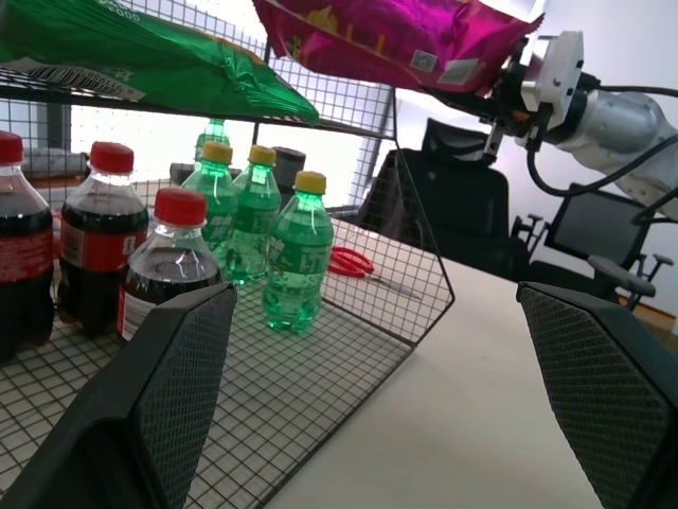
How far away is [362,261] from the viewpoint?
0.66m

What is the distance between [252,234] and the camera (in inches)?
18.28

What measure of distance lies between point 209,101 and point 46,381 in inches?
9.48

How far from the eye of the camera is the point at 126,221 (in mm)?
317

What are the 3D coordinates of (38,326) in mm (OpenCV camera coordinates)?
(-216, 51, 299)

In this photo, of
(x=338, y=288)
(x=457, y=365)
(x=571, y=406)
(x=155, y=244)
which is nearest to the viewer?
(x=571, y=406)

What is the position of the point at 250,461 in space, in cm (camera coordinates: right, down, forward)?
(-5.7, 13.4, 27.1)

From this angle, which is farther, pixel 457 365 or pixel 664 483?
pixel 457 365

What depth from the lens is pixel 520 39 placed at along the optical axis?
0.940 ft

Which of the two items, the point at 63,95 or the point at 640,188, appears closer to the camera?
the point at 63,95

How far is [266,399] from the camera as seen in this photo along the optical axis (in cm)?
32.8

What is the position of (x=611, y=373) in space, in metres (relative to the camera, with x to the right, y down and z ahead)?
(0.046, 0.020, 0.069)

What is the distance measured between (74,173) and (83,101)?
0.50m

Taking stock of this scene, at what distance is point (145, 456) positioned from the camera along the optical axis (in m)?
0.06

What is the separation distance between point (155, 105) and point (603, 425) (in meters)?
0.20

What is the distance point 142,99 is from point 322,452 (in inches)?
9.67

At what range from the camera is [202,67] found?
0.564 feet

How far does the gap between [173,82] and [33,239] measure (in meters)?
0.18

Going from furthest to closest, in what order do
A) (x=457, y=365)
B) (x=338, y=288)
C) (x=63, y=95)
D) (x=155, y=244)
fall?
(x=338, y=288) > (x=457, y=365) > (x=155, y=244) > (x=63, y=95)

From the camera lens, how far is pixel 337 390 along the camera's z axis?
1.172ft

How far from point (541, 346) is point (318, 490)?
0.719 feet

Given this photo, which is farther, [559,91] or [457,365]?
[457,365]

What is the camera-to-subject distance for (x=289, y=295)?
1.319 ft
